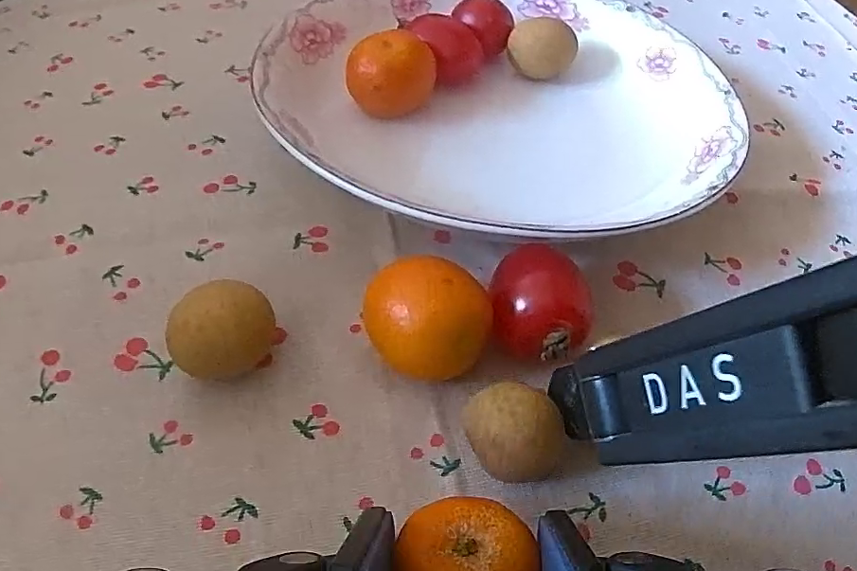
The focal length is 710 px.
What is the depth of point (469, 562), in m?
0.14
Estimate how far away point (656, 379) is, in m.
0.10
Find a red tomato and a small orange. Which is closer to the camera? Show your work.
Red tomato: at (544, 302), depth ~ 19.4 cm
Small orange: at (464, 554), depth ~ 14.0 cm
Comparison: 14.0 < 19.4
Answer: small orange
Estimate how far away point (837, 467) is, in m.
0.20
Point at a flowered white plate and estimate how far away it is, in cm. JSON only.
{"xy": [638, 135], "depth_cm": 27.1}
